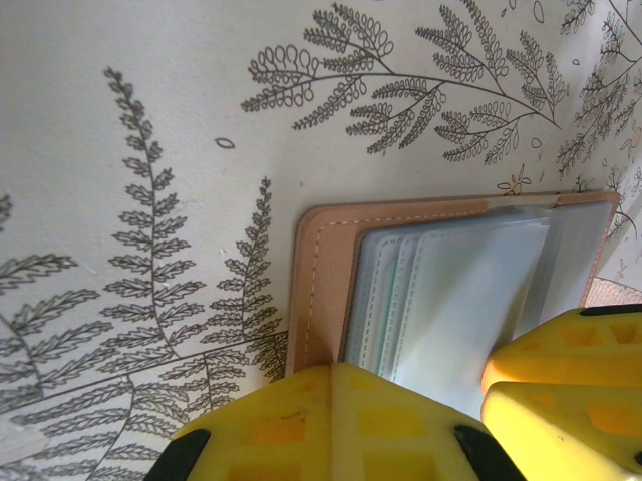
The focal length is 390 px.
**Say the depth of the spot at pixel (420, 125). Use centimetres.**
8.9

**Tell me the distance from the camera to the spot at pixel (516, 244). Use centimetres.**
11.7

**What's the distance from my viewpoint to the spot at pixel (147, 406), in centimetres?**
7.1

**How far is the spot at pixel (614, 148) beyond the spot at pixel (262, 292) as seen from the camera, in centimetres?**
8.2

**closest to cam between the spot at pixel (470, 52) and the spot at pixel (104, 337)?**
spot at pixel (104, 337)

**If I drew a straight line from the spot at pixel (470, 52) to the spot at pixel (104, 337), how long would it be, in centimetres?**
9.6

